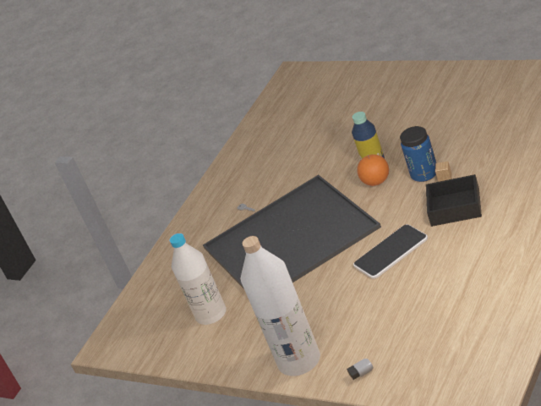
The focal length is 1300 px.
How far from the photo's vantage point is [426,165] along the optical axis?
283.4 centimetres

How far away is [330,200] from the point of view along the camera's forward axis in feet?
9.55

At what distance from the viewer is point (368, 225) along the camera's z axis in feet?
9.19

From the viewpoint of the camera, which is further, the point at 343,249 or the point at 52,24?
the point at 52,24

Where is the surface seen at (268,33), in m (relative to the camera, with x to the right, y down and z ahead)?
(-0.009, -0.713, 5.467)

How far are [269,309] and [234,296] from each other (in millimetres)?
356

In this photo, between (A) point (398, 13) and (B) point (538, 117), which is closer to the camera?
(B) point (538, 117)

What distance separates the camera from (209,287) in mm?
2667

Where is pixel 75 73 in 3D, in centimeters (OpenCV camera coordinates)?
(-85.7, -57.1, 571.5)

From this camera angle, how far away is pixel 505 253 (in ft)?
8.55

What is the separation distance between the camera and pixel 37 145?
5329 millimetres

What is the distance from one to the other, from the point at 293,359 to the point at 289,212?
20.31 inches

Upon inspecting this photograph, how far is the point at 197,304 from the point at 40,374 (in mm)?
1656

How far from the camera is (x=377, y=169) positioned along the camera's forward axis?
2.87 meters

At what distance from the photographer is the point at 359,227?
2.81 m

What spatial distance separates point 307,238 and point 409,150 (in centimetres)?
29.1

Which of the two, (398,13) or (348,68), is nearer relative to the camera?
(348,68)
